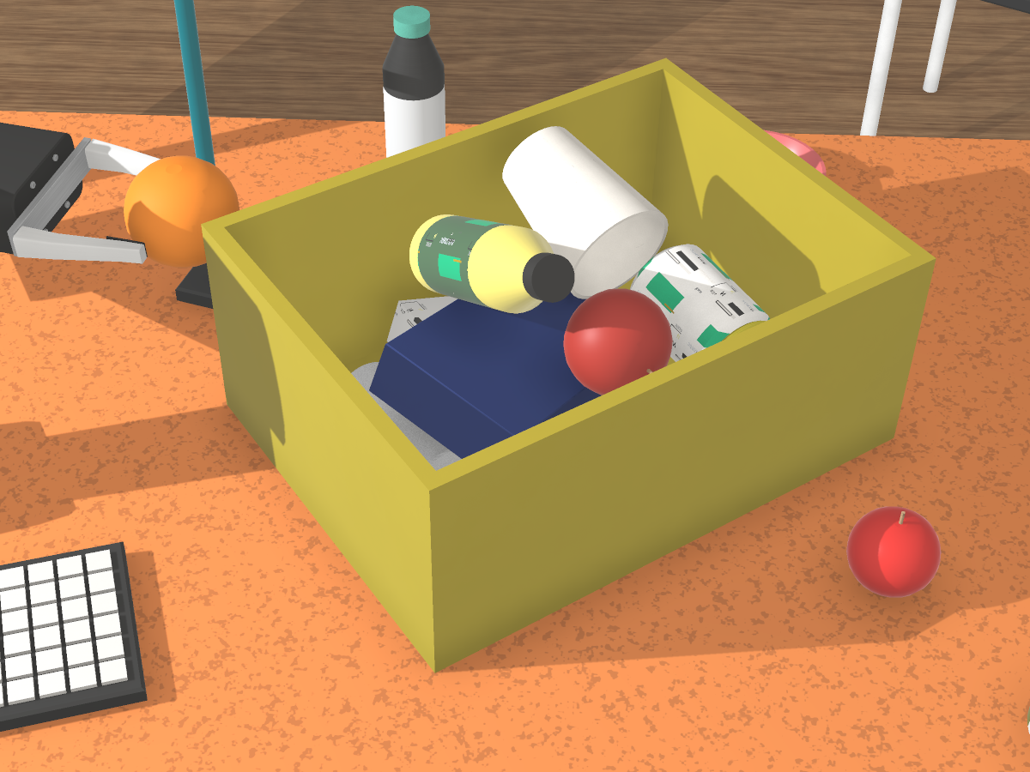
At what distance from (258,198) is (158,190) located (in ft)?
1.009

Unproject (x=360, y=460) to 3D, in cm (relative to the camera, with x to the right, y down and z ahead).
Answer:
(-9.7, 4.6, 103.9)

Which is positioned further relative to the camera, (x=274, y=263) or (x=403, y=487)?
(x=274, y=263)

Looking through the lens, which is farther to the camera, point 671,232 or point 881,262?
point 671,232

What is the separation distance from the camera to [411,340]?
1.103 meters

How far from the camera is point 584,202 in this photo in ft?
3.801

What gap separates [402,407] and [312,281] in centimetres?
15.6

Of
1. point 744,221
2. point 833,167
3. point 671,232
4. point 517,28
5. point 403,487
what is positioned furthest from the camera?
point 517,28

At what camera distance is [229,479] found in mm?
1195

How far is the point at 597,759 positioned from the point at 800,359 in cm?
29.3

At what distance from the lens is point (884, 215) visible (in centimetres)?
143.9

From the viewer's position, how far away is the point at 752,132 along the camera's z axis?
1.229 metres

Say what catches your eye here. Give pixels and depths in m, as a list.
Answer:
- bottle (488, 263): 1.053 m

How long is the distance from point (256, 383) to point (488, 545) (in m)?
0.243

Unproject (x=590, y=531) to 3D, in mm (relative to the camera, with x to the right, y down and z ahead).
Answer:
(49, 94, 1077)

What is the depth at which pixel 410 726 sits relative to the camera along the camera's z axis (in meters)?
1.041

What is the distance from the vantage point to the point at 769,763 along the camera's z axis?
102.3 centimetres

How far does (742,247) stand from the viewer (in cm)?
129.0
